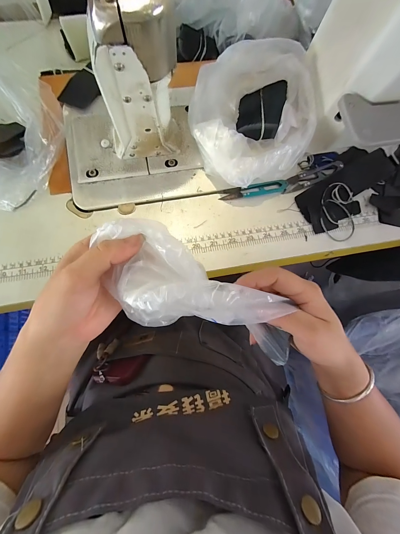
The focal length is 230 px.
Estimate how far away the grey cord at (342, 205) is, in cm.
33.3
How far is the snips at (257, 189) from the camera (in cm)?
34.1
